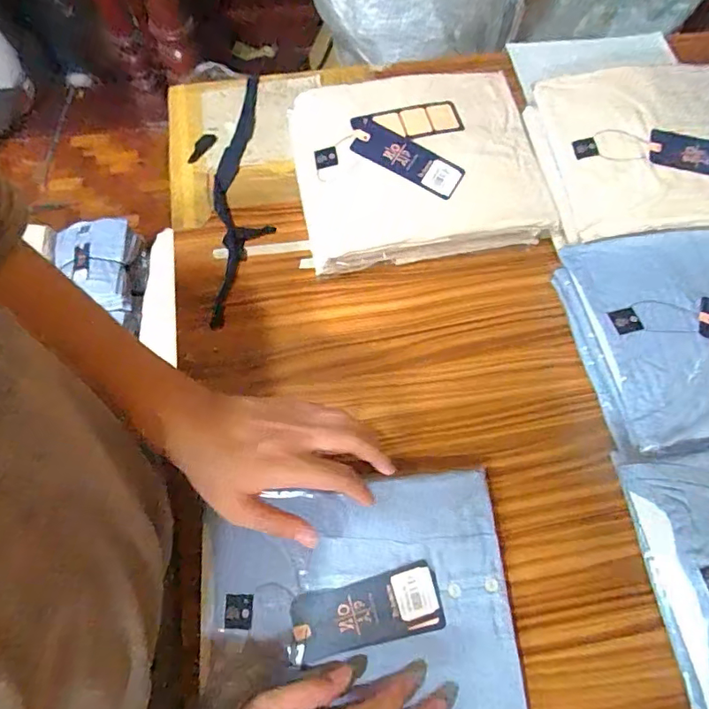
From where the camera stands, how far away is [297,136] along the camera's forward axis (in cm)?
59.1

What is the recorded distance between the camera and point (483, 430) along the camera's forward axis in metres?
0.49

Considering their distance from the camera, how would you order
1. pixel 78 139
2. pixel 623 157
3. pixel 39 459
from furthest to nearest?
1. pixel 78 139
2. pixel 623 157
3. pixel 39 459

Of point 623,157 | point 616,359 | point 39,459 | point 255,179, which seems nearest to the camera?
point 39,459

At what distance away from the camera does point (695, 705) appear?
39.6 cm

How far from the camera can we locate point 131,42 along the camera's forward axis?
1.51 meters

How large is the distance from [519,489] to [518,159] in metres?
0.35

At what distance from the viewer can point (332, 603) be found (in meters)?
0.41

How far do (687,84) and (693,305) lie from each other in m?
0.28

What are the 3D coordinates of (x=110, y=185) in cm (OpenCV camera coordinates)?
(-79.4, -55.0, 162.3)

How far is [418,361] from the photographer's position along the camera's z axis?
0.51m

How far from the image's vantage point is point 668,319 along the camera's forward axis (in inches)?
17.80

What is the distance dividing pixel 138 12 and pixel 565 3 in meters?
1.10

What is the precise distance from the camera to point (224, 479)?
37.0 cm

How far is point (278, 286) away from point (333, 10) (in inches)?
43.41

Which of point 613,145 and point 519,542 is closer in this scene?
point 519,542

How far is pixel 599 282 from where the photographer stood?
0.48 metres

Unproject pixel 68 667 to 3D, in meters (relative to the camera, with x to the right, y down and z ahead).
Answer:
(-0.161, 0.175, 0.280)

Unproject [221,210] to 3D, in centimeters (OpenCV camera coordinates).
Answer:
(-15.3, -16.6, 57.6)

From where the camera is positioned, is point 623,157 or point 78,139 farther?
point 78,139

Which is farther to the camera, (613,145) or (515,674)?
(613,145)

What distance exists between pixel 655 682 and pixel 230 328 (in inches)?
19.43

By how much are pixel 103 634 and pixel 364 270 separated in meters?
0.39
